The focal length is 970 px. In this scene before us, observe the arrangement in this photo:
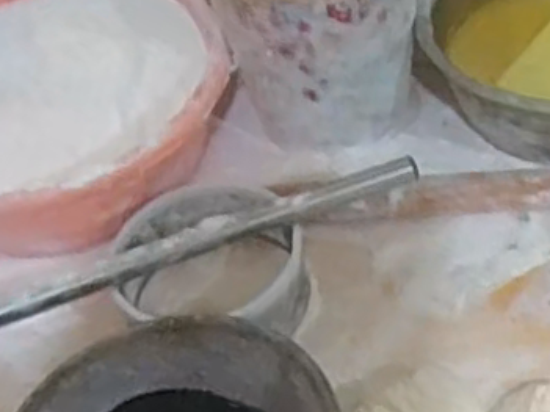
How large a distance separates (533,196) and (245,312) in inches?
9.22

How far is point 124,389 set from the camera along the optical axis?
2.083 feet

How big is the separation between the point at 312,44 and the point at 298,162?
0.13 m

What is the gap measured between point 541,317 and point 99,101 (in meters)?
0.41

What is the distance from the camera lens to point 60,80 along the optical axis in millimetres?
835

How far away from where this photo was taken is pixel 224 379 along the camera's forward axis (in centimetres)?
64.4

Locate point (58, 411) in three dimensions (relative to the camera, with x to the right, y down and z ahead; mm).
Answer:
(-127, 124, 614)

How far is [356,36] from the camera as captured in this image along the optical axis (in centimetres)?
69.2

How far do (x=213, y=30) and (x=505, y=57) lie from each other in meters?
0.23

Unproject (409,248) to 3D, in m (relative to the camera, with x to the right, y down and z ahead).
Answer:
(0.100, 0.032, 0.716)

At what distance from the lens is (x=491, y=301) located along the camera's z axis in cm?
67.1

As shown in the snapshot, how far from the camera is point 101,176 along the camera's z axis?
2.212 feet

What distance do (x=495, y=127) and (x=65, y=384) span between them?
1.158ft

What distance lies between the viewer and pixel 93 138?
823mm

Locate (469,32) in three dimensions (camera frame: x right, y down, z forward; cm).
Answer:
(15.6, -14.1, 76.6)

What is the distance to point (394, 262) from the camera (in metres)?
0.71

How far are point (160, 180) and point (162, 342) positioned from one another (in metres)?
0.17

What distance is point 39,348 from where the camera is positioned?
72.4 centimetres
